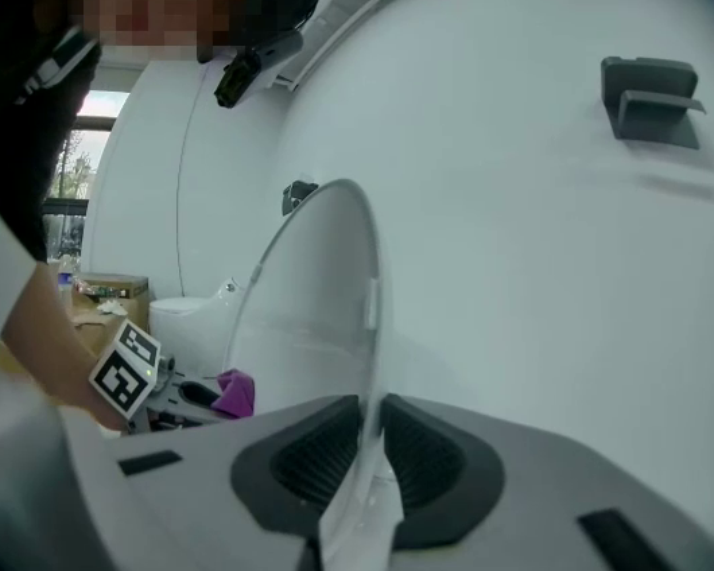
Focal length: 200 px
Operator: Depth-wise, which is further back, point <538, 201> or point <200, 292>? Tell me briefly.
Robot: Point <200, 292> is the farther one.
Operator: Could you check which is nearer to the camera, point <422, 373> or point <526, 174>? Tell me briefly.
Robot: Point <526, 174> is nearer the lens.
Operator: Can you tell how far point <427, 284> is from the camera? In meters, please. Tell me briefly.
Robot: Roughly 0.406 metres.
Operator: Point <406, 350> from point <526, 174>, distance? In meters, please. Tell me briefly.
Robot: I get 0.416 metres.
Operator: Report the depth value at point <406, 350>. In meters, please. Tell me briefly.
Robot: 0.426 metres, roughly.
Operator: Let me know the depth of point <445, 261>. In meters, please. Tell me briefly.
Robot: Somewhere near 0.380 metres.
